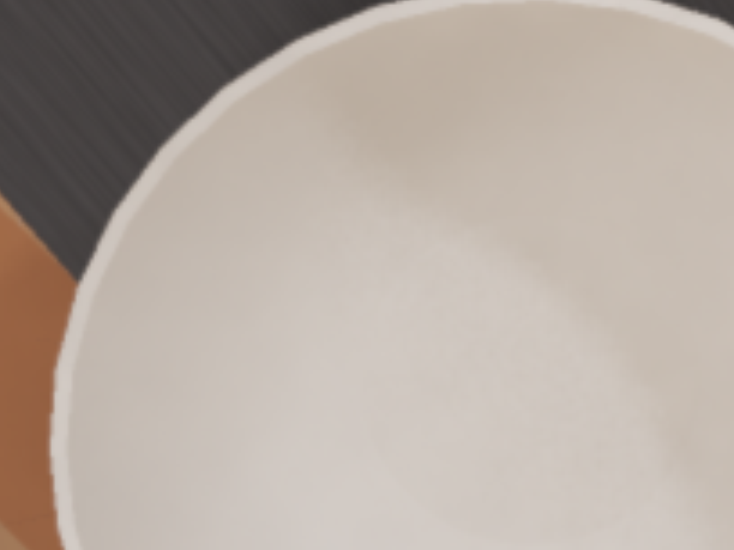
Q: Depth of pixel (x=8, y=548) from the viewer? Give it in mm. No need to be exact. Leave out the unit.
A: 465
Q: Estimate how far from the lens the bowl @ (x=527, y=440) is. Give it in mm. No need to be exact. Leave out the unit.
A: 446
Q: How much distance separates the camera from pixel (x=235, y=257)? Give it in mm. No need to be exact. Leave out the unit.
A: 422
